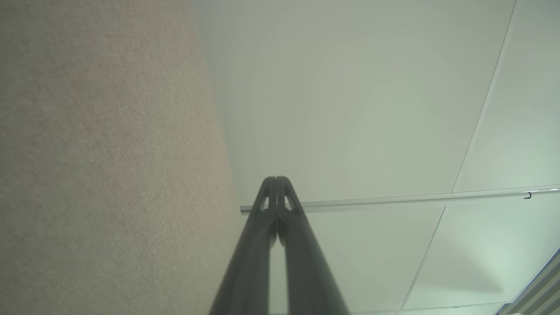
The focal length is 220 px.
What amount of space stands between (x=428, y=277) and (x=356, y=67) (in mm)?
1225

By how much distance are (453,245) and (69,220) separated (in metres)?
1.482

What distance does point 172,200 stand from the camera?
9.69 inches

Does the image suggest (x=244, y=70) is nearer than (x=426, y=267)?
Yes

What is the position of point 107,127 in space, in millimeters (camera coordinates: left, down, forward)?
(137, -24, 168)

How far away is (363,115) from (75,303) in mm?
853

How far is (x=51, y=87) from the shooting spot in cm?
12.8

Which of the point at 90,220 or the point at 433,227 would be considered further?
the point at 433,227

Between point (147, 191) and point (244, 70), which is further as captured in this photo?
point (244, 70)

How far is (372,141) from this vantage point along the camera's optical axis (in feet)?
2.808

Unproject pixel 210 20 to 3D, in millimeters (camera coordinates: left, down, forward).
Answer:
(217, -430, 679)

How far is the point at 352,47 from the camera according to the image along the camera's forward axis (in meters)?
0.710

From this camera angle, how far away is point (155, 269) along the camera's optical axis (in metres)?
0.210

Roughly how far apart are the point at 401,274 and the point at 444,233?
0.351 meters

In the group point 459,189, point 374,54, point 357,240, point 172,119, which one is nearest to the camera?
point 172,119

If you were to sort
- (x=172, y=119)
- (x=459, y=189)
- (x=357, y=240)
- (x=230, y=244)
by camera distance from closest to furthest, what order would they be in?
(x=172, y=119), (x=230, y=244), (x=459, y=189), (x=357, y=240)

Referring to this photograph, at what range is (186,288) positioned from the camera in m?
0.259

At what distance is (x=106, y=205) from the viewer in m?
0.163

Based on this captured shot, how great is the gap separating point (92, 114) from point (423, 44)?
867 millimetres

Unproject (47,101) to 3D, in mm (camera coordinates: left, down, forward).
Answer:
(143, -35, 125)

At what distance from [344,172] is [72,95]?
0.900 metres

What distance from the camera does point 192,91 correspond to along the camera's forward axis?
326 millimetres

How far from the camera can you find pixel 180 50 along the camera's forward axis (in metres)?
0.298
